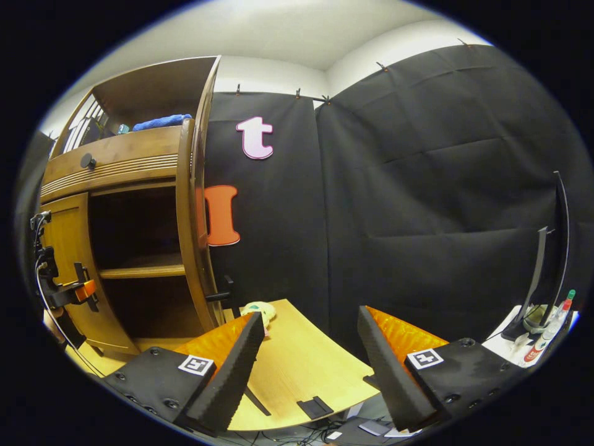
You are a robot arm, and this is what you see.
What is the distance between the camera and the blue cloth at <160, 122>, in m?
0.372 m
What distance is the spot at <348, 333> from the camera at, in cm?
101.2 cm
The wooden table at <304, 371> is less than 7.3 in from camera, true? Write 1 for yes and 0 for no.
0
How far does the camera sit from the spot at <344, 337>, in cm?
104.0 cm
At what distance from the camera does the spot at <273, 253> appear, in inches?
43.3 in
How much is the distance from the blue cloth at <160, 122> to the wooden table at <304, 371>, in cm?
89.6 cm
